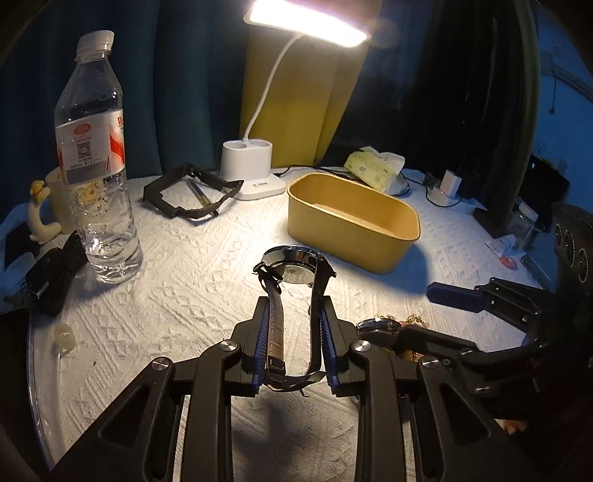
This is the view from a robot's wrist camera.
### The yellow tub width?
14.3cm.

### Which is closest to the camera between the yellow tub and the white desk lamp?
The yellow tub.

